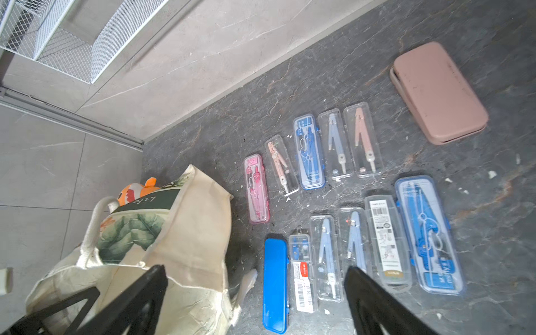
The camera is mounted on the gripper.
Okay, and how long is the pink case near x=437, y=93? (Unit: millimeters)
approx. 176 mm
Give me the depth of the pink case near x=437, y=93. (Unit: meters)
approx. 0.317 m
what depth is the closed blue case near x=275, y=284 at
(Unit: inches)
approx. 15.0 in
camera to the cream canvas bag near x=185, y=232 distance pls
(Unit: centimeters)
approx. 31.5 cm
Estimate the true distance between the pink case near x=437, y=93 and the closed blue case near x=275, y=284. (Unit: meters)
approx. 0.438 m
